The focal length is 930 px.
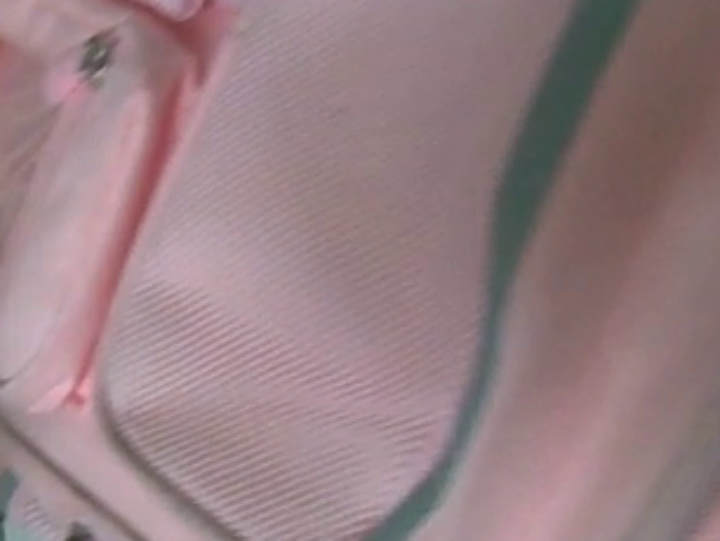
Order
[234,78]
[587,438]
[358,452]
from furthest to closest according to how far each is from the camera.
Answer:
[234,78] > [358,452] > [587,438]

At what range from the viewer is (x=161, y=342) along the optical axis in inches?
9.04

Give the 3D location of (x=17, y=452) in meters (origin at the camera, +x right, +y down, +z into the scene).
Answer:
(-0.102, 0.055, 0.277)

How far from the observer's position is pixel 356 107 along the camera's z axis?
0.211 m

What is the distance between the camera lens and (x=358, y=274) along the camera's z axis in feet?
0.656

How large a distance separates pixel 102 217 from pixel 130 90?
0.115ft

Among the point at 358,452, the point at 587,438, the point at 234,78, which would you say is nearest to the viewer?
the point at 587,438

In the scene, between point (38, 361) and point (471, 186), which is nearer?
point (471, 186)

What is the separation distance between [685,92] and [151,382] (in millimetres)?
140

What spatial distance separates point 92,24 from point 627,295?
0.628 feet

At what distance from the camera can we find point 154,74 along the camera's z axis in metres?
0.254

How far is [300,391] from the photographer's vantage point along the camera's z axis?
0.206 metres

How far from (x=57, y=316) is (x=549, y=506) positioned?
14.7 centimetres

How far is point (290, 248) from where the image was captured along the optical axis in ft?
0.698

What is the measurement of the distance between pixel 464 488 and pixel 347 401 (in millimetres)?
34

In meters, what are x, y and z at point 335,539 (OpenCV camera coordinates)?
(-0.005, 0.057, 0.193)

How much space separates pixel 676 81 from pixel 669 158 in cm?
1.3

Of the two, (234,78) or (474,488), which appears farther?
(234,78)

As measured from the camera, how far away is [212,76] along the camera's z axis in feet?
0.781

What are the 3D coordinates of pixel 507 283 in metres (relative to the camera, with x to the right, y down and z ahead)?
(0.028, 0.003, 0.173)

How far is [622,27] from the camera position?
16.8cm

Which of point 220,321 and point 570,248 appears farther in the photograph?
point 220,321

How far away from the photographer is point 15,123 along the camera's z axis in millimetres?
322
